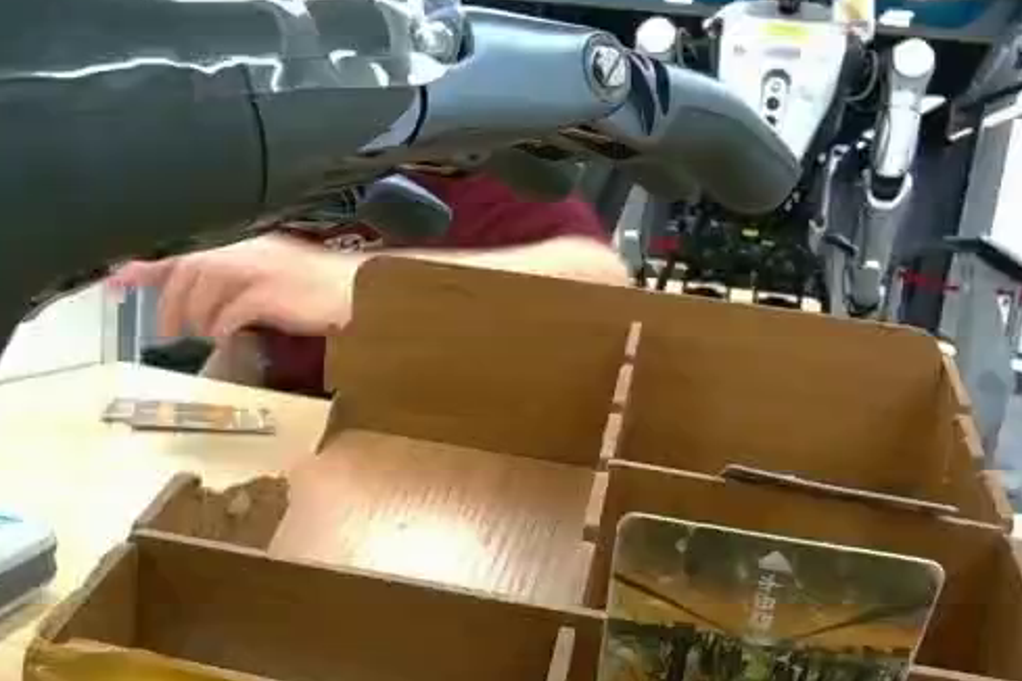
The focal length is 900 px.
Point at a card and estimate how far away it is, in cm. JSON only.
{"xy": [765, 623], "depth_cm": 12.5}
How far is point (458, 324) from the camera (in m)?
0.264
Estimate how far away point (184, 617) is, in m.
0.160
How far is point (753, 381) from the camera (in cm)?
25.6
